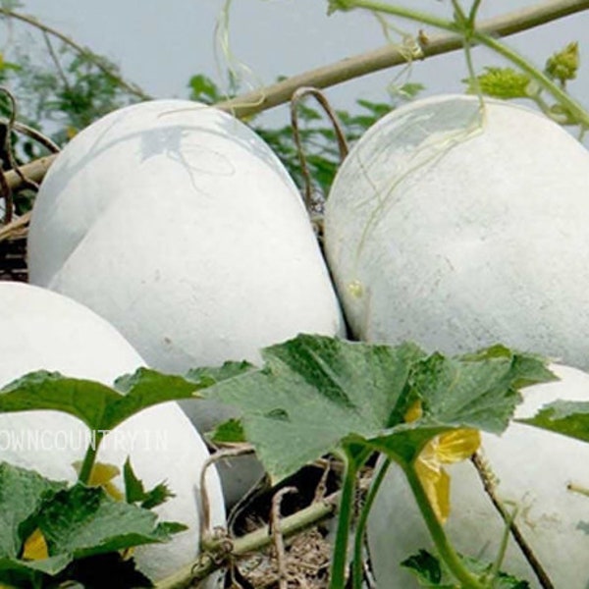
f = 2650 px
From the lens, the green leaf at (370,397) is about 1.75 meters away.
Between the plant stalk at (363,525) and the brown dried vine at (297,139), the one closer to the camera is the plant stalk.
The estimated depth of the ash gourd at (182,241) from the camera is 2.47 meters.
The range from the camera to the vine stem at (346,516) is 1.77 meters.
